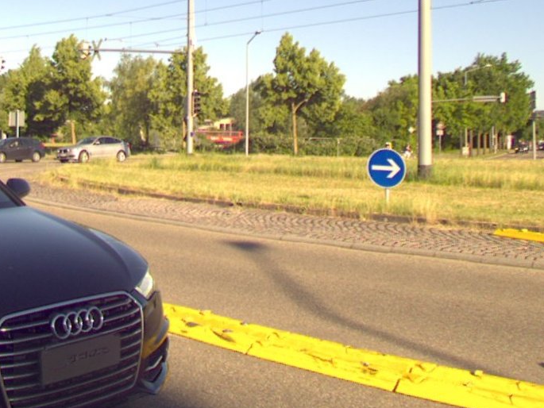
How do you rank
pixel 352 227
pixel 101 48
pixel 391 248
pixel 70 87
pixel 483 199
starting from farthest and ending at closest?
1. pixel 70 87
2. pixel 101 48
3. pixel 483 199
4. pixel 352 227
5. pixel 391 248

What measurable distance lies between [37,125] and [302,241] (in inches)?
2063

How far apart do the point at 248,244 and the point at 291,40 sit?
6036 cm

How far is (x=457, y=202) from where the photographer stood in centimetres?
1547

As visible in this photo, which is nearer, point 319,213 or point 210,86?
point 319,213

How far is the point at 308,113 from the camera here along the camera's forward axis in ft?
231

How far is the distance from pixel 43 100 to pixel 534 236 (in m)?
60.6

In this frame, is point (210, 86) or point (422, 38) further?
point (210, 86)

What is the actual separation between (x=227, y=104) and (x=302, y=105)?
664 cm

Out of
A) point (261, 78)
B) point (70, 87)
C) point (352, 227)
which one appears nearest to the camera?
point (352, 227)

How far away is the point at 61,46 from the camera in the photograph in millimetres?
59047

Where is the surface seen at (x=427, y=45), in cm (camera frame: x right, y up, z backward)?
(383, 391, -2082)

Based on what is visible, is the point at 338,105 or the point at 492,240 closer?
the point at 492,240

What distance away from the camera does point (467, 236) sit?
36.9ft

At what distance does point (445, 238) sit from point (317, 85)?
188ft

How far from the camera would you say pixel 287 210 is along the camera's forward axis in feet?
43.4

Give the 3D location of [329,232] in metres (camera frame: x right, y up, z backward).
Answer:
(0.74, -0.35, -11.46)

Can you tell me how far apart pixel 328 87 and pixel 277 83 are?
13.9 feet

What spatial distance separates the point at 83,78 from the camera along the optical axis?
188 ft

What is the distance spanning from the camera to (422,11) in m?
20.7

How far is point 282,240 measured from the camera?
426 inches

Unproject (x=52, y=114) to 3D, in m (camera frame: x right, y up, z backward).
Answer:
(-16.67, 6.47, -58.57)

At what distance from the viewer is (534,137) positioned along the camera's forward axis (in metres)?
58.6
